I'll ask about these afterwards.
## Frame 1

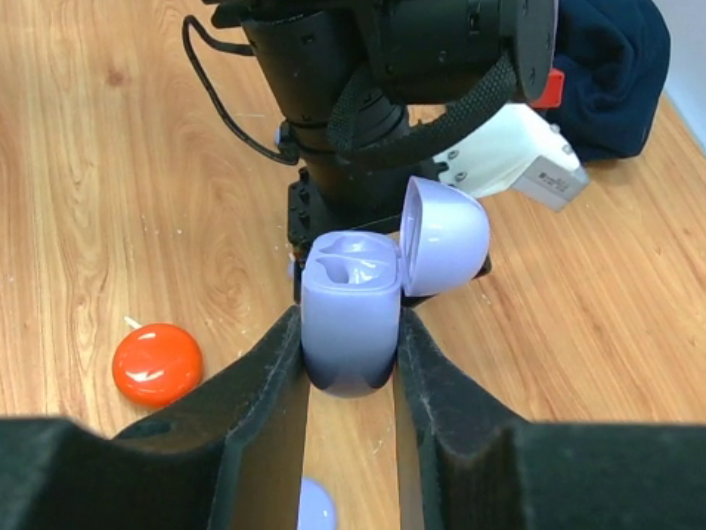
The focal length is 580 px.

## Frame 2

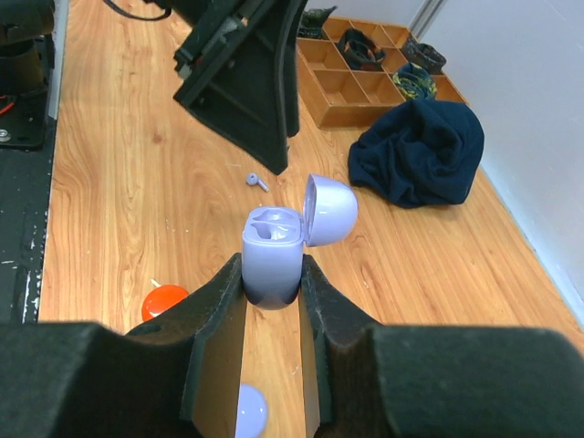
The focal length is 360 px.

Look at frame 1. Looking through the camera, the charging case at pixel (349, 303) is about 109 millimetres away.
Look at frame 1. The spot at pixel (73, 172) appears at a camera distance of 397 millimetres.
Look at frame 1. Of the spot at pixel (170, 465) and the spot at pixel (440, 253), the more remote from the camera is the spot at pixel (440, 253).
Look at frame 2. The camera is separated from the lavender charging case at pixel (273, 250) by 109 millimetres.
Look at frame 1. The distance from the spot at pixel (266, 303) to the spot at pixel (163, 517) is 340 millimetres.
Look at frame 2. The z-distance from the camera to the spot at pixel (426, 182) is 516 millimetres.
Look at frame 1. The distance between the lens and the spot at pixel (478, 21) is 194 millimetres.
